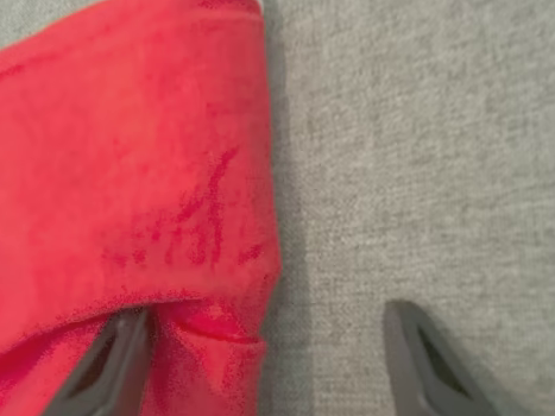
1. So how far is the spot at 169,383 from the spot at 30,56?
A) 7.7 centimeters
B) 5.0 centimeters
A) 7.7 centimeters
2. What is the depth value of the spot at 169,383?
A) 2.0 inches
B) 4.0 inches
B) 4.0 inches
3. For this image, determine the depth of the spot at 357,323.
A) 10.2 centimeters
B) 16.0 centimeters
A) 10.2 centimeters
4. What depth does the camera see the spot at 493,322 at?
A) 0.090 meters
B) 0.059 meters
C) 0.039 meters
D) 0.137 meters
A) 0.090 meters
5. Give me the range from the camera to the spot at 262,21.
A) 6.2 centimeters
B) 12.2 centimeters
B) 12.2 centimeters
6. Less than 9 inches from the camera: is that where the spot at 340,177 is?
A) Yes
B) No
A) Yes
